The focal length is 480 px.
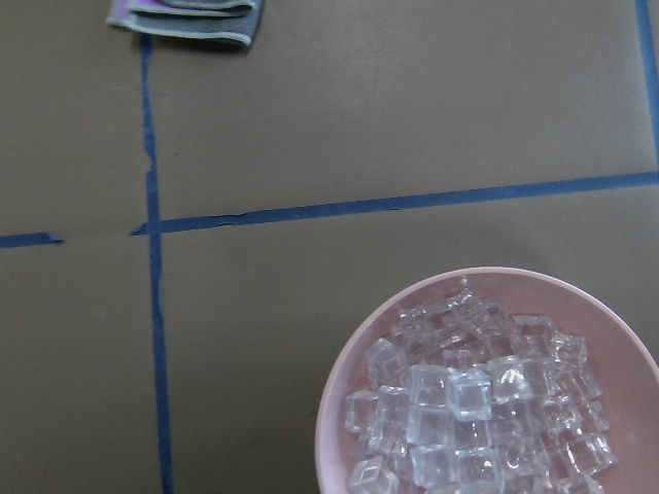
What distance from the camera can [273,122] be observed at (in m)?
0.384

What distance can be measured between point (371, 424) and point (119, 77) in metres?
0.334

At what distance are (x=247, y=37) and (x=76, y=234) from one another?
0.686 feet

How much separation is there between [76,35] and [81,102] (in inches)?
2.29

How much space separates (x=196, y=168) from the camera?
0.383 metres

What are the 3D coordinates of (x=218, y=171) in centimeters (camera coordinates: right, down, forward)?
(-9.0, -5.9, 38.2)

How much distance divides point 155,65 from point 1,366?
0.272m

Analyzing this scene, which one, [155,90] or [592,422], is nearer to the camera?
[592,422]

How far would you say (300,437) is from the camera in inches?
14.32

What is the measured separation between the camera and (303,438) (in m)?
0.363

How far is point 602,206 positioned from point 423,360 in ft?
0.622

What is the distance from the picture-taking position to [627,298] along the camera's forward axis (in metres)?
0.364

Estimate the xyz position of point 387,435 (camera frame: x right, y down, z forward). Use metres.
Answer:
(0.037, 0.124, 0.309)

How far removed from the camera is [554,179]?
37.3cm

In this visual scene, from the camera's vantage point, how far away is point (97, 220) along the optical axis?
1.255ft

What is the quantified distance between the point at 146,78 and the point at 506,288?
32.2 cm

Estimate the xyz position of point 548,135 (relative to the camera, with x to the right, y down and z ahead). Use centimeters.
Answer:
(17.2, -8.7, 37.6)

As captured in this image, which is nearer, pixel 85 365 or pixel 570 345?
pixel 570 345

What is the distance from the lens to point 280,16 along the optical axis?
0.391 m

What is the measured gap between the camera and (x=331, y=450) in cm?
29.5

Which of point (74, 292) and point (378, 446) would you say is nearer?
point (378, 446)
